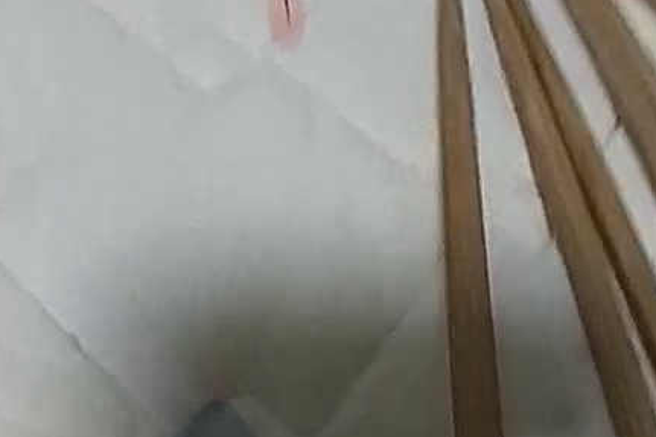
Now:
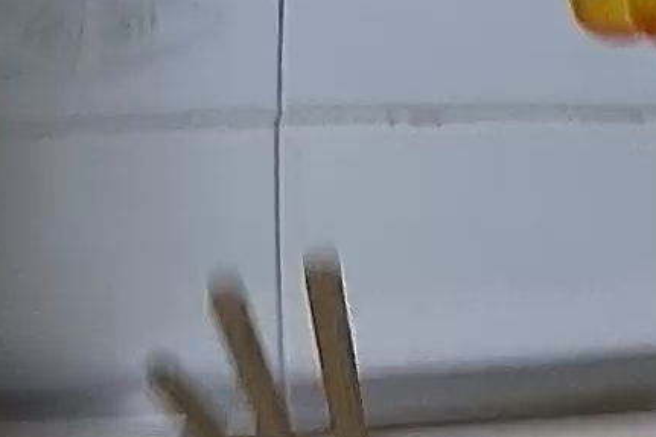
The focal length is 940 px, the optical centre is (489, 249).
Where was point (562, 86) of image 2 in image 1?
out of view
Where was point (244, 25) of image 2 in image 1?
out of view
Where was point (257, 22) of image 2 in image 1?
out of view
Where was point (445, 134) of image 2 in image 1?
out of view
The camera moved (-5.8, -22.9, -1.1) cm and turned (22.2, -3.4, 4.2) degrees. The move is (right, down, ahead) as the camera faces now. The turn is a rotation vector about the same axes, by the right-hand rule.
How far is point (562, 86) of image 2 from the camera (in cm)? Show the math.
In image 1: out of view, so can't triangulate
Depth ≈ 33.5 cm
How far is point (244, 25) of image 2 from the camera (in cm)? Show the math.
In image 1: out of view, so can't triangulate
Depth ≈ 29.3 cm
